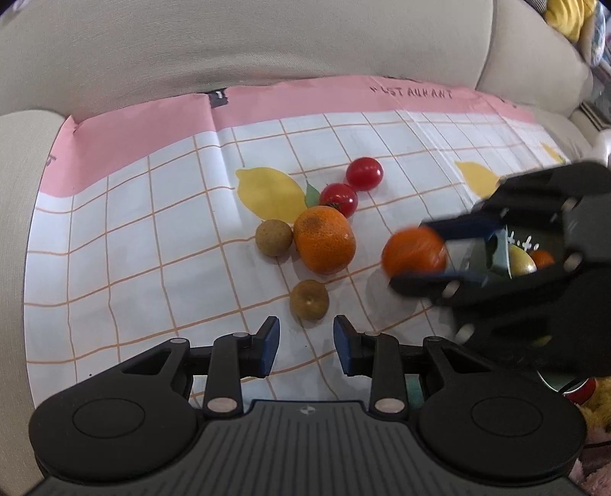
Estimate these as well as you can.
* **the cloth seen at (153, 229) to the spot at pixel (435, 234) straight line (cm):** 20.5
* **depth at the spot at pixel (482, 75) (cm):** 43.5
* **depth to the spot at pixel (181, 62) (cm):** 26.1
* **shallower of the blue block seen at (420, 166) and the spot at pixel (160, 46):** No blue block visible
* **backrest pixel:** (267, 46)
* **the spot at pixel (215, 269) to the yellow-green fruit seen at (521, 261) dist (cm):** 23.4
